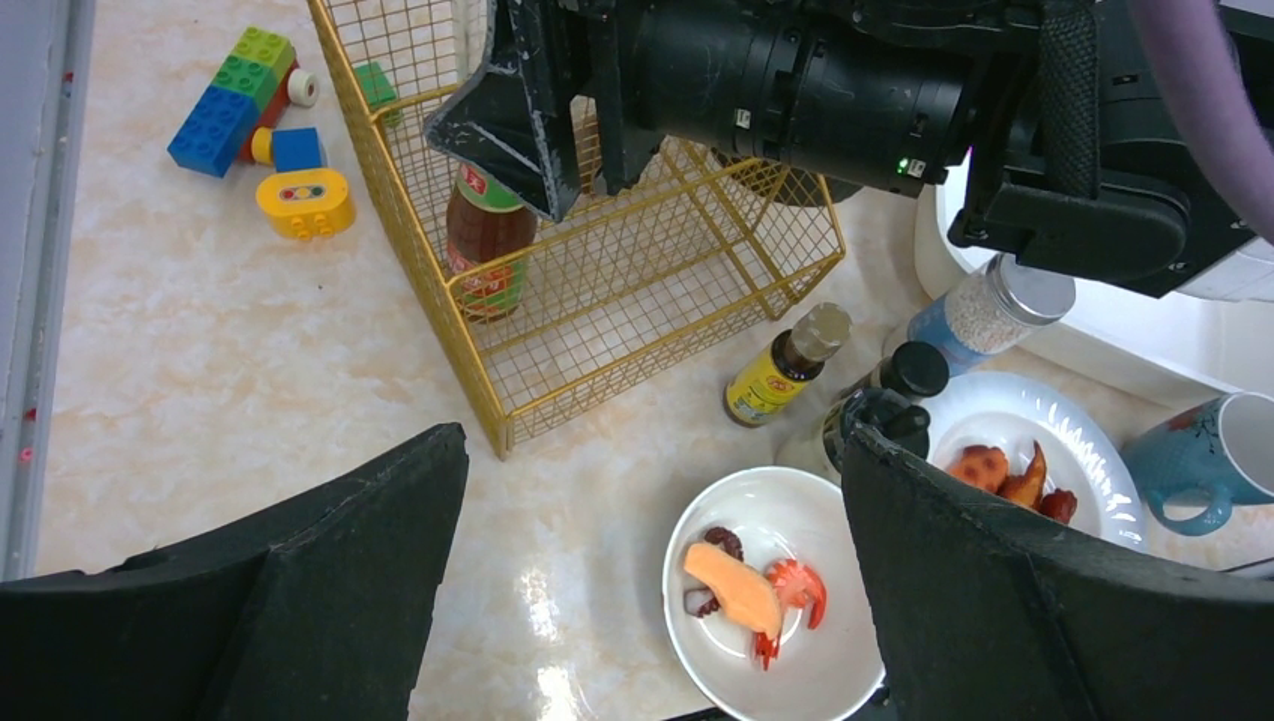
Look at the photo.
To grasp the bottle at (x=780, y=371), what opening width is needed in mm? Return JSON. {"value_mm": 34}
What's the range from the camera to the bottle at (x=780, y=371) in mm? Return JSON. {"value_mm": 419}
